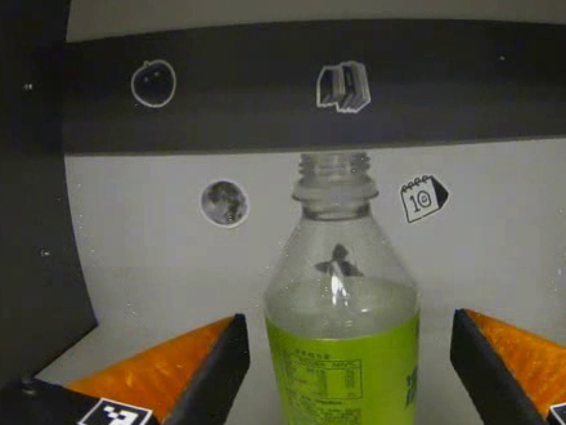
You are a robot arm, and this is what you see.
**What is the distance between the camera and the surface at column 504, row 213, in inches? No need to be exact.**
13 inches.

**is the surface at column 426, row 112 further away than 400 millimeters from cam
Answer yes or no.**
No.

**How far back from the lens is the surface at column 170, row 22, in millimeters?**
309 millimeters.

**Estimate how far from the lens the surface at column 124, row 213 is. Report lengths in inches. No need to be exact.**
14 inches.

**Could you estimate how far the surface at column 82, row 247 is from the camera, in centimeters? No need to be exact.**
37 centimeters.

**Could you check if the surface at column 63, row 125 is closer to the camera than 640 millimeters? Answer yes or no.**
Yes.

